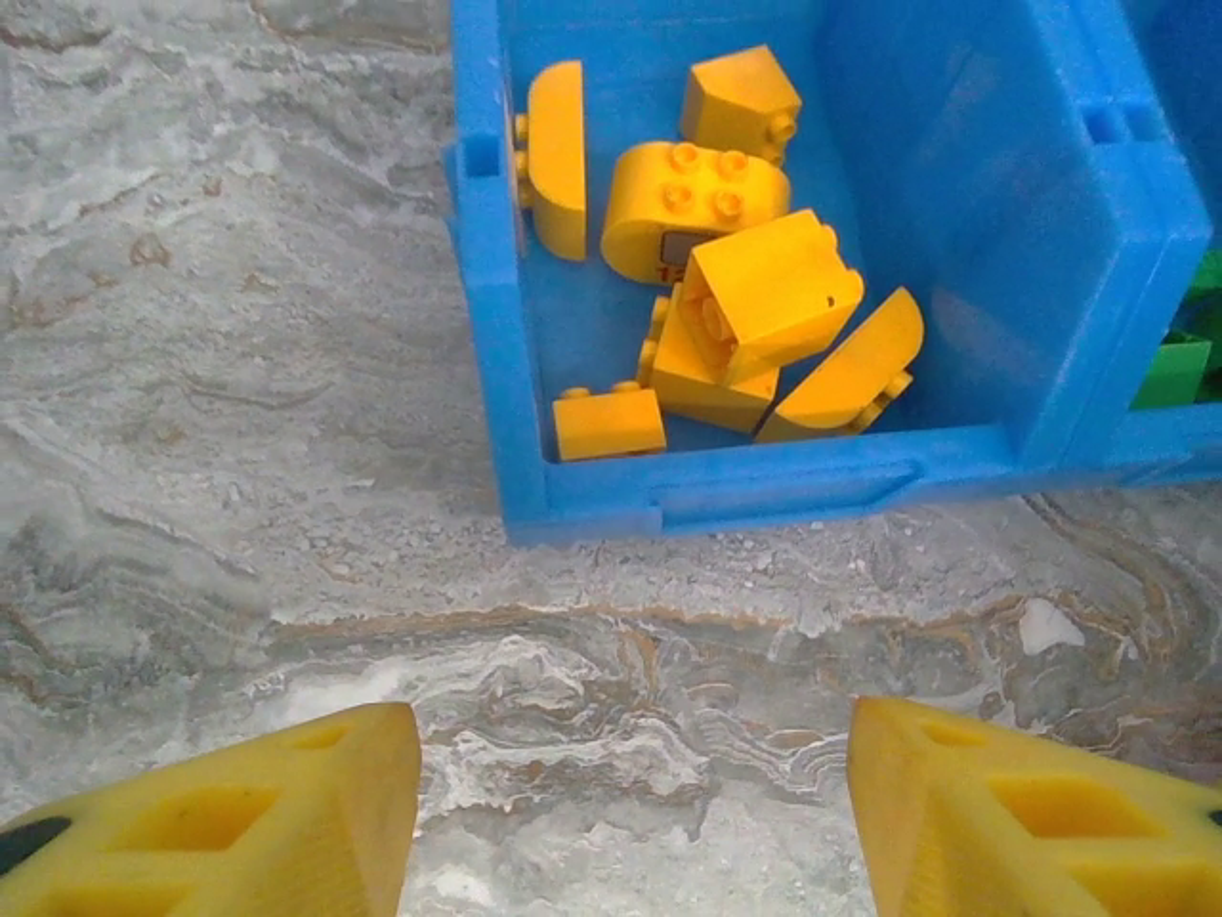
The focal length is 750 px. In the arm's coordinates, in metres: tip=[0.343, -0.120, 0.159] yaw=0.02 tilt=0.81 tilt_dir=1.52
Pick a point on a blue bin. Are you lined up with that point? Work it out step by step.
Blue bin: at (990, 161)
Spot straight below the gripper: (598, 742)
Error right in the picture ≈ 0.103 m
Error up in the picture ≈ 0.149 m
Picture right, in the arm's axes = (cos(yaw), sin(yaw)) = (cos(0.02), sin(0.02)) = (1.000, 0.020)
Picture up, in the arm's axes = (-sin(yaw), cos(yaw)) = (-0.020, 1.000)
Move = error right × picture right + error up × picture up = 0.103 × (1.000, 0.020) + 0.149 × (-0.020, 1.000) = (0.100, 0.151) m
New position = tip + move = (0.343, -0.120) + (0.100, 0.151) = (0.443, 0.031) m
Distance to move = √(0.100² + 0.151²) = 0.181 m
Lined up (within 0.02 m)? 0.181 ≥ 0.02, so no
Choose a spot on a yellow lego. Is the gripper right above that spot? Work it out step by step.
Yellow lego: at (739, 104)
Spot straight below the gripper: (598, 742)
Error right in the picture ≈ 0.046 m
Error up in the picture ≈ 0.213 m
Picture right, in the arm's axes = (cos(yaw), sin(yaw)) = (cos(0.02), sin(0.02)) = (1.000, 0.020)
Picture up, in the arm's axes = (-sin(yaw), cos(yaw)) = (-0.020, 1.000)
Move = error right × picture right + error up × picture up = 0.046 × (1.000, 0.020) + 0.213 × (-0.020, 1.000) = (0.042, 0.214) m
New position = tip + move = (0.343, -0.120) + (0.042, 0.214) = (0.385, 0.094) m
Distance to move = √(0.042² + 0.214²) = 0.218 m
Lined up (within 0.02 m)? 0.218 ≥ 0.02, so no
